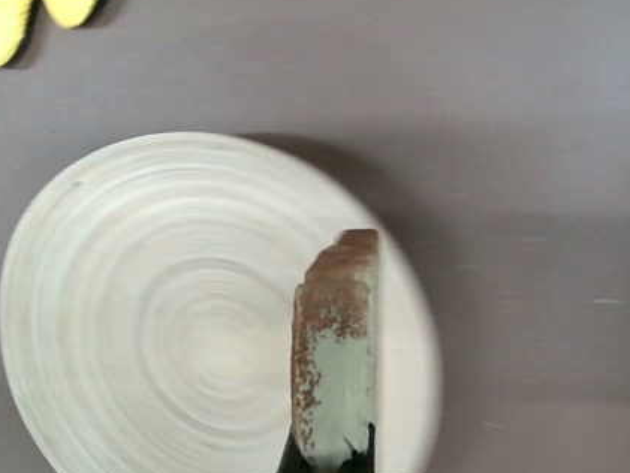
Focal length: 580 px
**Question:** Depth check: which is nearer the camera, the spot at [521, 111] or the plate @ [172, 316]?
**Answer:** The spot at [521, 111]

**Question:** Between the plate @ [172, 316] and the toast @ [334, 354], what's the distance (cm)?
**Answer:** Approx. 30.3 cm

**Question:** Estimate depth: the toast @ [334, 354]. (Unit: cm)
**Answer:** Approx. 12.9 cm

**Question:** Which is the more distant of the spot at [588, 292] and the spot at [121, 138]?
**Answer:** The spot at [121, 138]

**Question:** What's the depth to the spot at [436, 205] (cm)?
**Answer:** Approx. 35.3 cm

